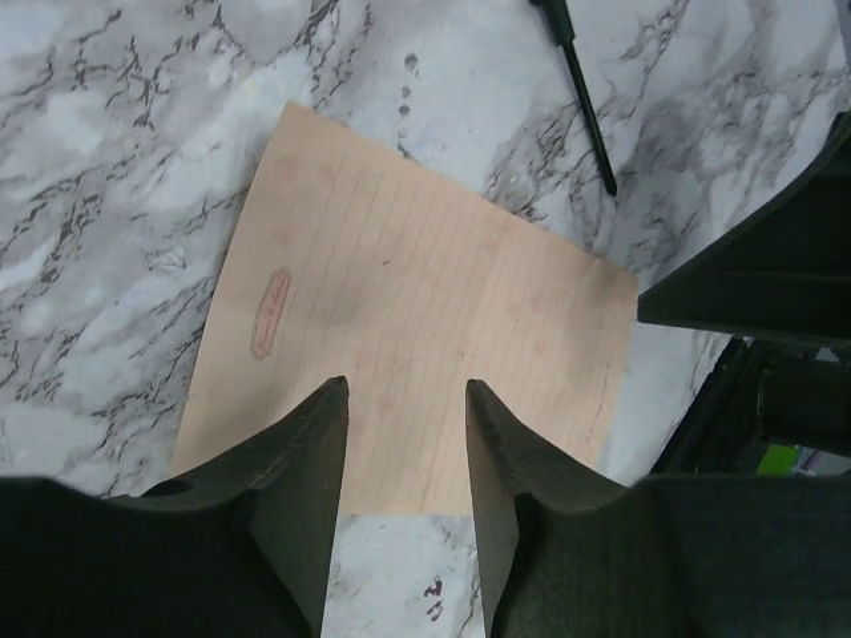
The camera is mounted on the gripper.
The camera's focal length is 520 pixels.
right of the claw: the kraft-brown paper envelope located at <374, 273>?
nope
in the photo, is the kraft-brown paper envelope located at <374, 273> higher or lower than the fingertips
higher
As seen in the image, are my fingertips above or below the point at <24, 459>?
above
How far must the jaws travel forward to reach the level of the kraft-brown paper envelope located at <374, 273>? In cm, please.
7.0 cm
